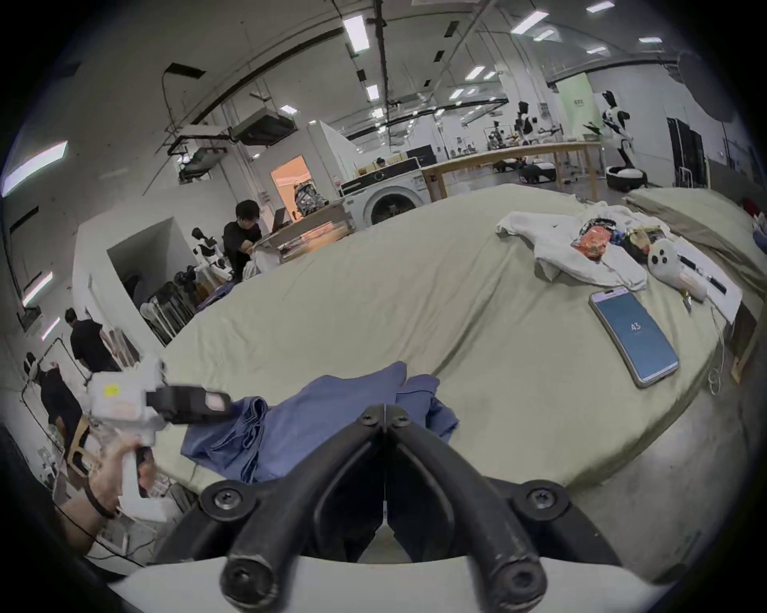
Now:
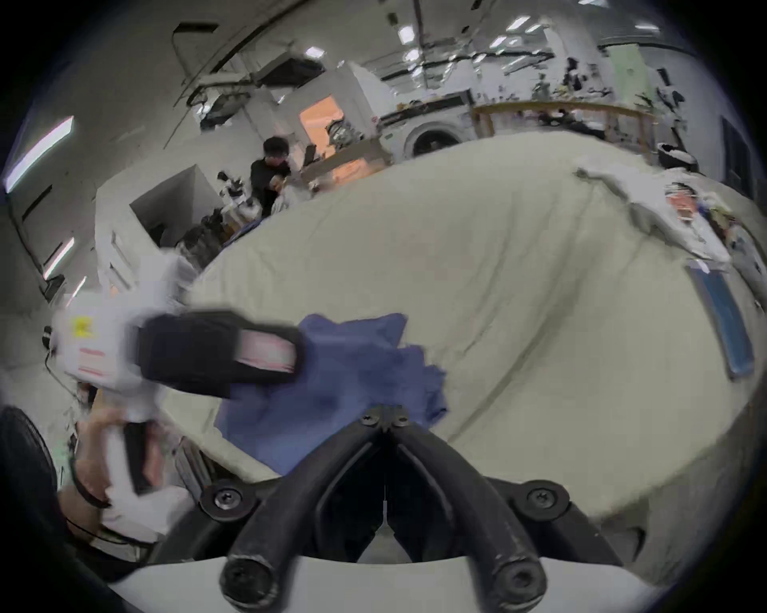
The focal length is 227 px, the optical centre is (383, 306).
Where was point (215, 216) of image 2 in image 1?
[189, 273]
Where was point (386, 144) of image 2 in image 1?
[348, 209]
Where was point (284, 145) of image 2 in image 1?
[255, 208]
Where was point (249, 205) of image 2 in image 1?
[221, 264]
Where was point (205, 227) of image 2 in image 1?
[178, 284]
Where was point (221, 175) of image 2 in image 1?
[195, 232]
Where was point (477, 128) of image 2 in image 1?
[431, 190]
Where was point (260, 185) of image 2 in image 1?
[232, 247]
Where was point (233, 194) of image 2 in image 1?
[206, 253]
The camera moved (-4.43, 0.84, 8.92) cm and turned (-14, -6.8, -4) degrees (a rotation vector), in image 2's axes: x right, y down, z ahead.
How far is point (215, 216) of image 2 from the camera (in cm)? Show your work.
In image 1: (189, 273)
Lens distortion: too large to triangulate
Depth by eye ≈ 360.8 cm
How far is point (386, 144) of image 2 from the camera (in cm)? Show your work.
In image 1: (348, 209)
Lens distortion: too large to triangulate
Depth by eye ≈ 128.9 cm
